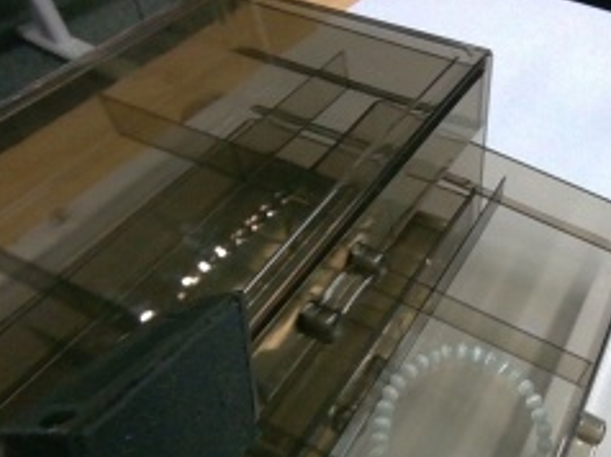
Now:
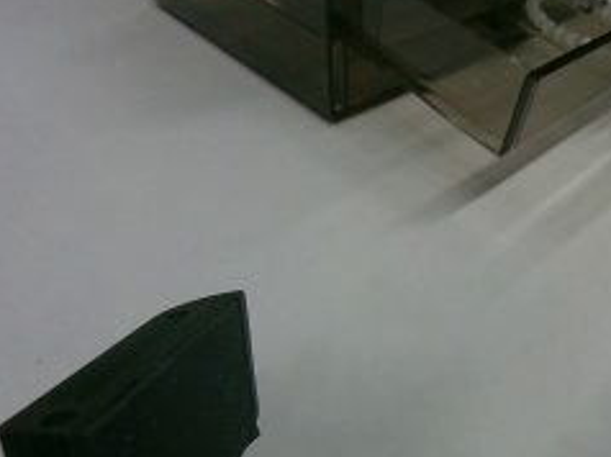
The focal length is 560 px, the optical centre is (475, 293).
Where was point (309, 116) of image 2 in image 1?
out of view
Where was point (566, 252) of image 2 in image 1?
out of view
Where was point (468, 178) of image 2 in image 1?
out of view
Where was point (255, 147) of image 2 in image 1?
out of view
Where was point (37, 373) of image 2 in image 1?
out of view
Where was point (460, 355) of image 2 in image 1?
out of view
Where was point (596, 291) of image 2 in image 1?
out of view
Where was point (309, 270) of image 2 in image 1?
out of view
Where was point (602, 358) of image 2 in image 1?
out of view
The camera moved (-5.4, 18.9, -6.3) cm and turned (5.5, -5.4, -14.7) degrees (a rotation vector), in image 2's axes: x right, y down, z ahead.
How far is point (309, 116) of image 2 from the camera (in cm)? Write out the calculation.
Match in image 1: out of view, so can't triangulate
Depth ≈ 22.9 cm
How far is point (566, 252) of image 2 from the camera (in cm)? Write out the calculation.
Match in image 1: out of view, so can't triangulate
Depth ≈ 20.0 cm
